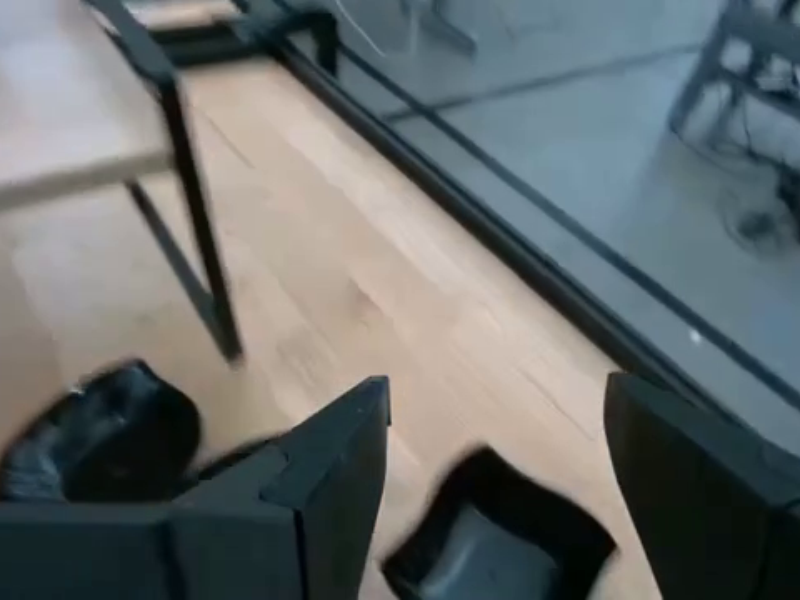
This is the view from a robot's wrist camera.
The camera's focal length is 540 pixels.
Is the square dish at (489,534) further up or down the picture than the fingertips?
Down.
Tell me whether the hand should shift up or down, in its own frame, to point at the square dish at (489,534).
Down.
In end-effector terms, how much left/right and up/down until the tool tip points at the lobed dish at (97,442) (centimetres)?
17.9 centimetres left and 10.0 centimetres down.
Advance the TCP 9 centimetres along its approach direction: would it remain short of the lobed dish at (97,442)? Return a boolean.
True
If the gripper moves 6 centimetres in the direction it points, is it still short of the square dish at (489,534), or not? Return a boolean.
True
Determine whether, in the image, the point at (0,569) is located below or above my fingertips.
Below.
